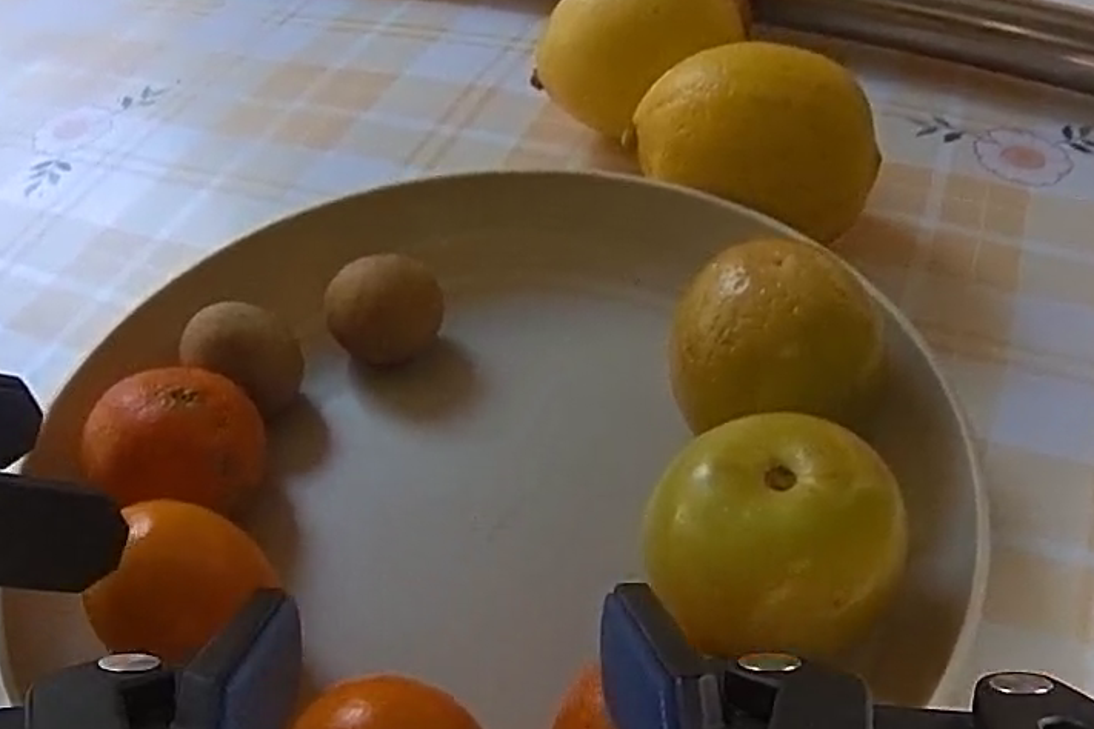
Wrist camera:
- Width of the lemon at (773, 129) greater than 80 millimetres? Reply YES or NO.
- NO
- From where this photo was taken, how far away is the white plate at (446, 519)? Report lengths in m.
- about 0.24 metres
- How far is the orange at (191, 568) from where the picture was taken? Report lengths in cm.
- about 20 centimetres
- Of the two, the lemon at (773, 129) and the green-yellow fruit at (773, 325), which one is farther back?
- the lemon
